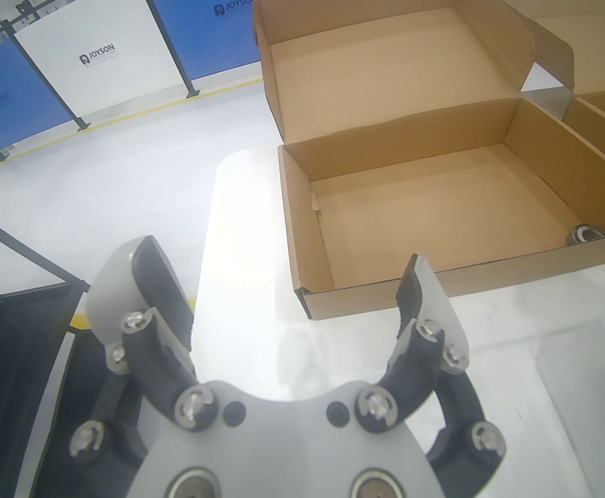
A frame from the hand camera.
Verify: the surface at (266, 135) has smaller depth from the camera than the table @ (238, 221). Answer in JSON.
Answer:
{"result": false}
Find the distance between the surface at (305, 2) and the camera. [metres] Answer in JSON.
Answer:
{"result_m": 0.35}
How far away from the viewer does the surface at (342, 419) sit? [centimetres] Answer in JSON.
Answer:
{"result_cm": 6}
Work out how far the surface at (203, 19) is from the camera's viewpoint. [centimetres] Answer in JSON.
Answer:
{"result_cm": 206}
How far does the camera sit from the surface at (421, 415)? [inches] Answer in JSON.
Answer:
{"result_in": 8}
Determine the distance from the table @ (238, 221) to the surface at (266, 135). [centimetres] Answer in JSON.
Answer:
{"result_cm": 175}
